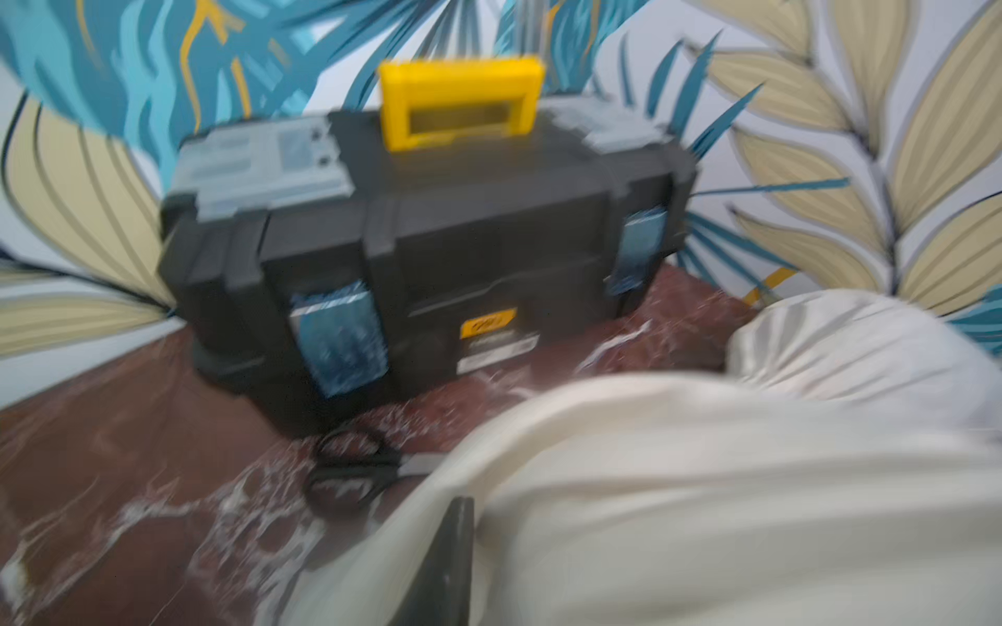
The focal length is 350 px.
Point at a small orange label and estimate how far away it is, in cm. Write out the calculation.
Position in the image: (481, 324)
Edge pixels: (461, 331), (515, 315)
Apparent size = √((515 − 461)² + (331 − 315)²) = 56 px
Actual size ≈ 5.1 cm
Distance from the camera = focal length × actual size ÷ apparent size = 350 × 5.1 ÷ 56 = 31.9 cm
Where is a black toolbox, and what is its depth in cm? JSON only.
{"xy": [398, 270], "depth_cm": 23.0}
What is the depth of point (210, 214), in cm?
18.5
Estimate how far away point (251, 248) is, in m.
0.186
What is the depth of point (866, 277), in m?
0.415
